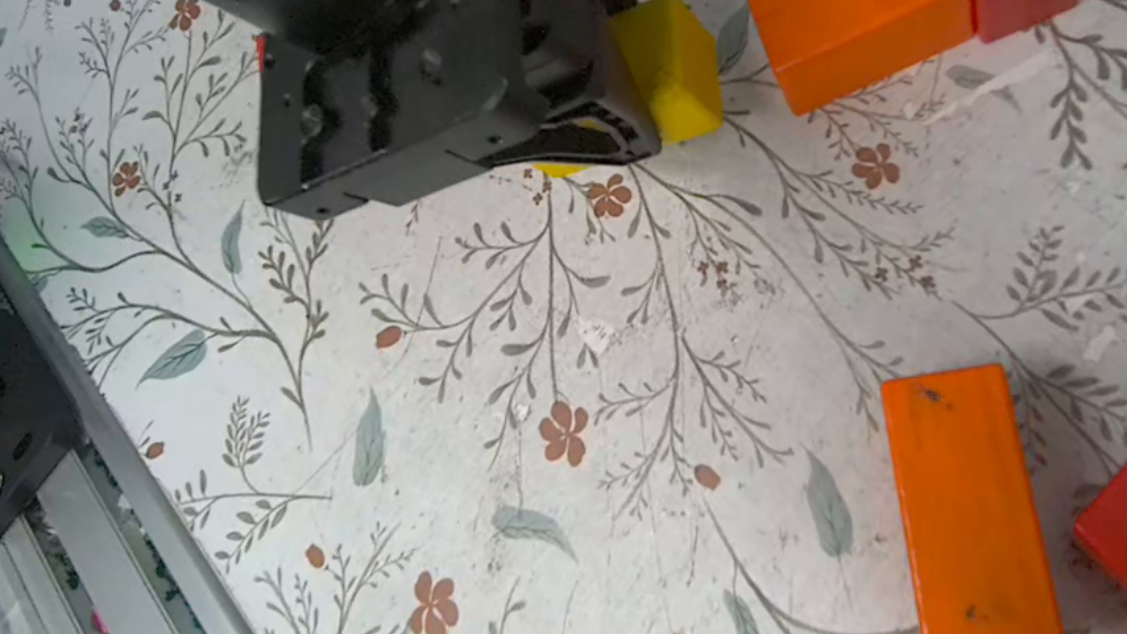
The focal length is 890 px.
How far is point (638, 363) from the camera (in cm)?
27.6
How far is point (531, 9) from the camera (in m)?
0.178
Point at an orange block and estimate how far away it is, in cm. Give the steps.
Pixel: (964, 508)
Edge pixels: (906, 527), (1034, 506)
Size in the image = √((1034 − 906)² + (527 − 506)²) = 130 px
True size ≈ 2.9 cm
Depth = focal length × true size ÷ size in the image = 890 × 2.9 ÷ 130 = 19.9 cm
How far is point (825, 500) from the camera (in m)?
0.244
